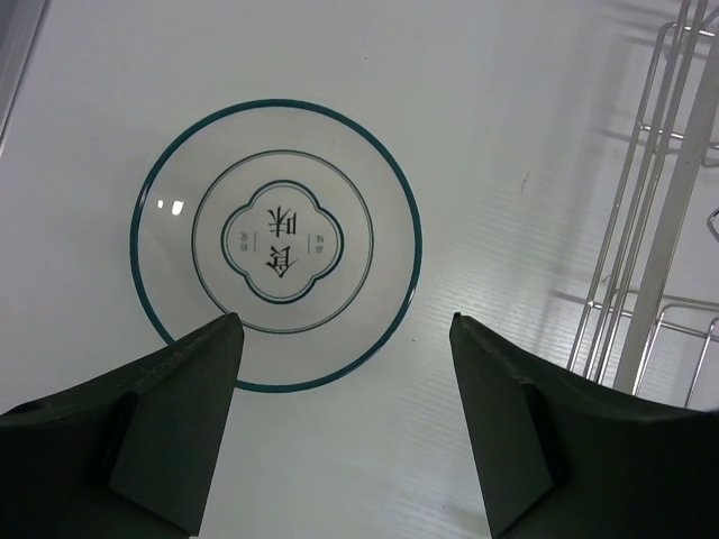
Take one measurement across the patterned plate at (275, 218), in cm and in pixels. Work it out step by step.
True span ~ 18.9 cm
Edges: (155, 165), (400, 320)
Span in pixels = sqrt((400 - 155)**2 + (320 - 165)**2) = 290 px
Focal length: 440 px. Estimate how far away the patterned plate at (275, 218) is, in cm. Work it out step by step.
Depth = focal length * true span / span in pixels = 440 * 18.9 / 290 = 28.7 cm
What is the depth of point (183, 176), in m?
0.288
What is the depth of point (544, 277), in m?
0.281
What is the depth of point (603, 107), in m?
0.283
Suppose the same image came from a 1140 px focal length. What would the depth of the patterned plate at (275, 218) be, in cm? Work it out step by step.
Depth = focal length * true span / span in pixels = 1140 * 18.9 / 290 = 74.3 cm
